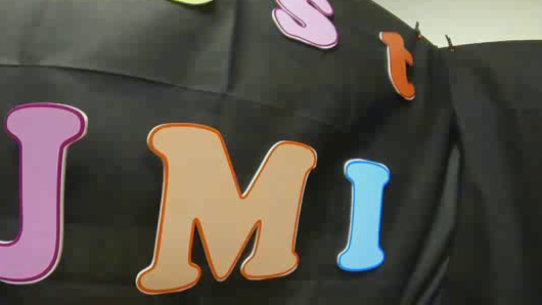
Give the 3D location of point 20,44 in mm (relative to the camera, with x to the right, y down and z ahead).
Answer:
(-394, -244, 411)

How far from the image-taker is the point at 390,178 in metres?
0.744

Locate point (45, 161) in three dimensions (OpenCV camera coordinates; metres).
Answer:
(-0.315, -0.003, 0.387)

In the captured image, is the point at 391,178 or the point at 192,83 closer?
the point at 192,83

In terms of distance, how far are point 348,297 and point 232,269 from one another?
0.315 m

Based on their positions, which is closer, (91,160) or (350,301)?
(91,160)

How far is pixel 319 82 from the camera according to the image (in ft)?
2.195

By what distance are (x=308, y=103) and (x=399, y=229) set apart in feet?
1.323

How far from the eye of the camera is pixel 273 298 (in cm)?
58.7

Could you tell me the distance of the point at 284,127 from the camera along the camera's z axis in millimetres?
616

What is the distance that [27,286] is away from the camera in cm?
36.3

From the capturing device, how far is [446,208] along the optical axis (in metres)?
0.776

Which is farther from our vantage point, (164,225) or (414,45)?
(414,45)

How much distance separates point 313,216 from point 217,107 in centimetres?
30.3

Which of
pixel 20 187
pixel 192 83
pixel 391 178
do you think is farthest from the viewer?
pixel 391 178

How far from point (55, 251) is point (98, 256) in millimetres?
70

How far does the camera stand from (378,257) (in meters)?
0.710

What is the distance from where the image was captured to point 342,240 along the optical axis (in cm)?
67.2

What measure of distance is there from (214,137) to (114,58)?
0.230m

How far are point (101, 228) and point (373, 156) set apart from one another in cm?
58.9

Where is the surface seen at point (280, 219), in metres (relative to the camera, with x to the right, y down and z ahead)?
(0.019, 0.138, 0.588)

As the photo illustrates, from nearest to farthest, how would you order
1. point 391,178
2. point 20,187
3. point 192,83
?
point 20,187 < point 192,83 < point 391,178

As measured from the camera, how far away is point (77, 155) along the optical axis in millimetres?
434
